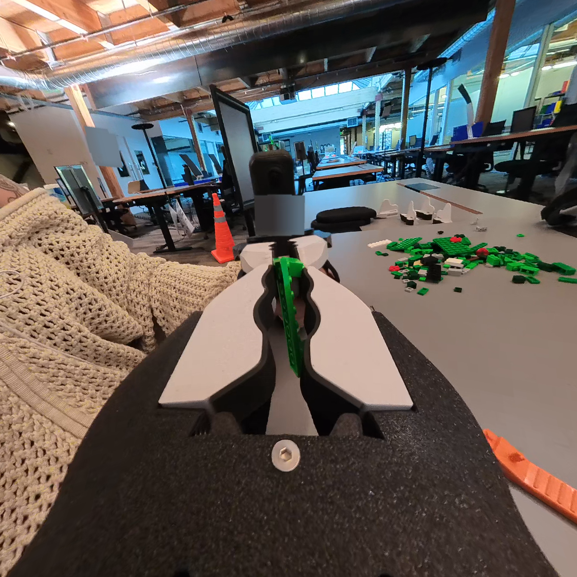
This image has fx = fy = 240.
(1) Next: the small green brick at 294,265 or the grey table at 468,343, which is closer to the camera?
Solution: The small green brick sits closer.
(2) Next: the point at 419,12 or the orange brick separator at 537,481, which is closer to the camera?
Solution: The orange brick separator at 537,481 sits closer.
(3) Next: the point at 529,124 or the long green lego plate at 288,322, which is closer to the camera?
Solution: The long green lego plate at 288,322 sits closer.
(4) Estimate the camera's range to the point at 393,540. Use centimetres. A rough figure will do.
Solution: Around 4 centimetres.
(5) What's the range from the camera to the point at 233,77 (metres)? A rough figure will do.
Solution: 4.28 metres from the camera.
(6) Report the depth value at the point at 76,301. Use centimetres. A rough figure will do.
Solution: Looks like 25 centimetres.
